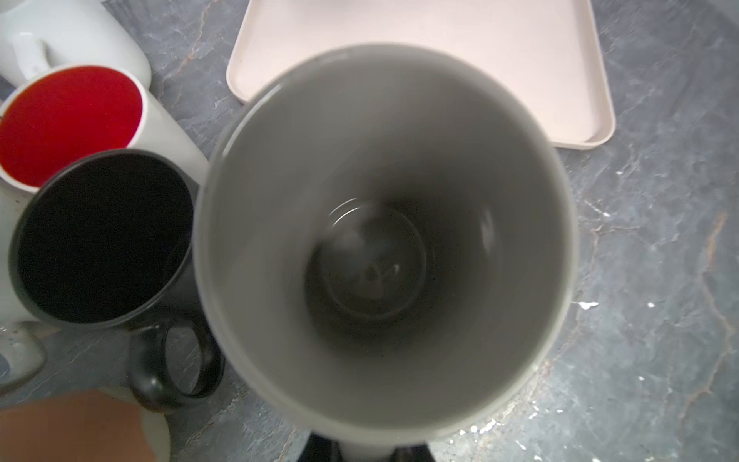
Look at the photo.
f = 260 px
The distance from the camera to the point at <646, 66> is 11.5 in.
The distance from the camera to the point at <645, 28> is 12.2 in.
The distance from the camera to the point at <99, 197> is 5.4 in.
The distance from the camera to the point at <268, 128> is 2.5 in.
The distance from the camera to the point at <228, 200> is 2.4 in.
The distance from the camera to the point at <397, 404> is 2.4 in.
